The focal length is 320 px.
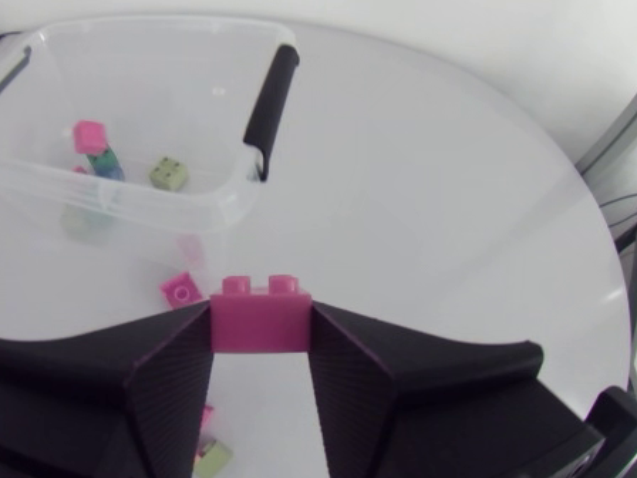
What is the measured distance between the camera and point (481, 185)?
0.43 metres

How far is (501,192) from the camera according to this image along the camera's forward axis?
0.44 meters

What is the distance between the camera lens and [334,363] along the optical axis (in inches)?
2.88

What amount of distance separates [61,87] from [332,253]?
36.1cm

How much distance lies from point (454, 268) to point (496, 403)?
1.129ft

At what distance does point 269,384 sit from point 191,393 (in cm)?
21.7

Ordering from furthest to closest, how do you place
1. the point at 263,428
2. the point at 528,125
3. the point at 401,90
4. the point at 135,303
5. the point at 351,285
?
the point at 528,125
the point at 401,90
the point at 351,285
the point at 135,303
the point at 263,428

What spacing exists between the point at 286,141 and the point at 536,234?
0.40 metres

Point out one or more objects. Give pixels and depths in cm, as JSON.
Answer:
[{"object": "container", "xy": [108, 41], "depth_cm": 21.7}, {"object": "pink-red brick", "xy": [263, 313], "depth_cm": 9.9}]

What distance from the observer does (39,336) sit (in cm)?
22.7

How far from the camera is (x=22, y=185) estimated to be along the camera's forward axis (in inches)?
5.12

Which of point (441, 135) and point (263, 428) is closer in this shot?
point (263, 428)

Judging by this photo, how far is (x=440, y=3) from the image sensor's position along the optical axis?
0.49 meters

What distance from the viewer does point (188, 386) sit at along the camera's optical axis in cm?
6.8

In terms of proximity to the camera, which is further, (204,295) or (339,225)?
(339,225)

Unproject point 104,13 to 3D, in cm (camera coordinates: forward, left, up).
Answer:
(48.9, 47.4, 52.9)

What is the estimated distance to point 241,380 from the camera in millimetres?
263

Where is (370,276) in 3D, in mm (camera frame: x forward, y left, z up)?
(333, -54, -39)
